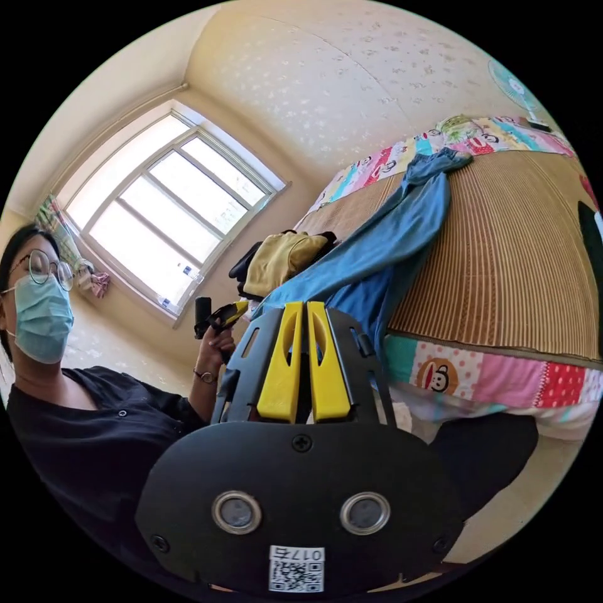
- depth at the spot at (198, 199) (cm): 142.4
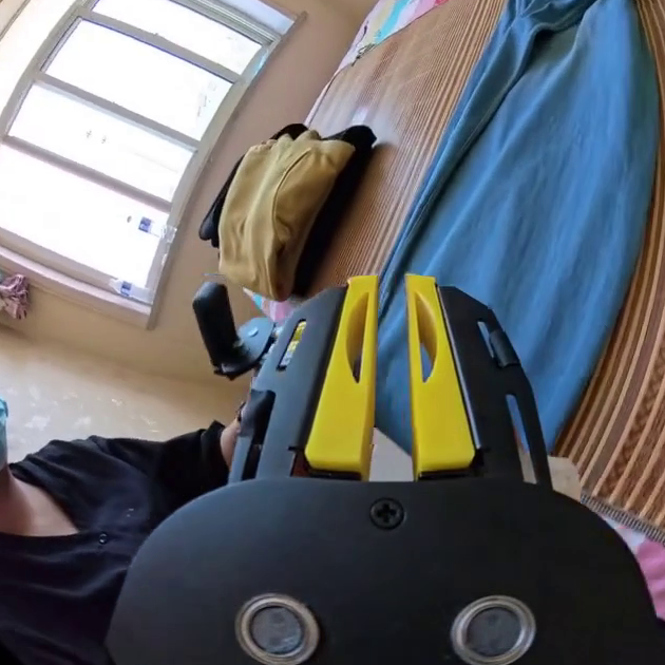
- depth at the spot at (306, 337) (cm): 9.3
